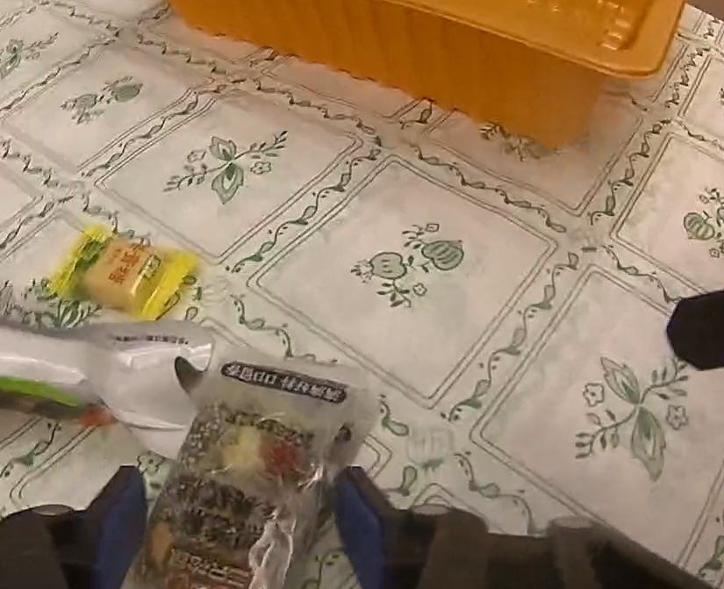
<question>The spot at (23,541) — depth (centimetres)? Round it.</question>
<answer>Roughly 8cm.</answer>
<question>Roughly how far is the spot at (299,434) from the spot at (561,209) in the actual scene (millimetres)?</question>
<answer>It comes to 139mm.</answer>
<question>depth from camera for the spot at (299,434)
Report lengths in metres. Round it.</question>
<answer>0.16m.</answer>
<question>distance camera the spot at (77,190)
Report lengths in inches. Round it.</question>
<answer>Around 10in.</answer>
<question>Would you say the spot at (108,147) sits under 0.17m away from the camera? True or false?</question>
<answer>False</answer>
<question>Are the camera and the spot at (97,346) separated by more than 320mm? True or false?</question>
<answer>False</answer>
